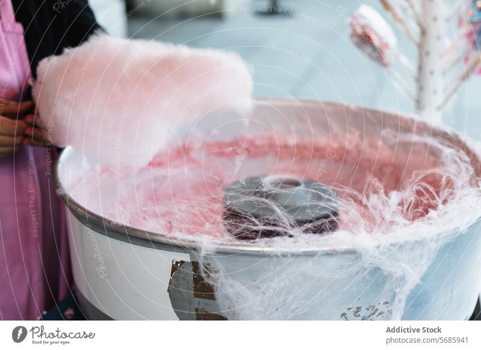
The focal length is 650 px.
- Depth reading at the cotton candy on stick seen at column 134, row 95 in cm?
- 102.6 cm
- Say the depth of the surface at column 150, row 52. Give it in cm.
- 101.1 cm
- Distance of the surface at column 323, row 115 from the lens in cm?
- 130.6 cm
- Looking at this photo, what's the depth of the surface at column 475, row 208 in cm?
- 91.1 cm
- In this picture, how far from the camera is the surface at column 435, row 162 in cm?
- 119.1 cm
